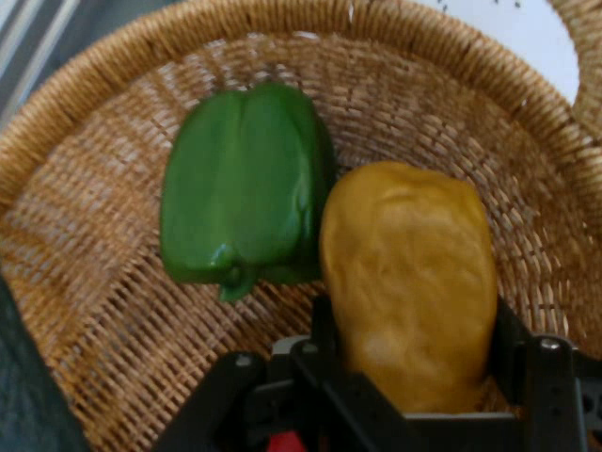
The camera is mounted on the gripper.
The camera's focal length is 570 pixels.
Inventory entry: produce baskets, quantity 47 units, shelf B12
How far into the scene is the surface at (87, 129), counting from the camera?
9.9 inches
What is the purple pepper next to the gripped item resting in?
The pepper is green; it's in a basket.
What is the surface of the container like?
It has a tight woven texture, like wicker.
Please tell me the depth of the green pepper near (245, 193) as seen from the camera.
8.4 inches
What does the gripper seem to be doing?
Picking up or placing an item
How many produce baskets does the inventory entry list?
The entry lists 47 units.
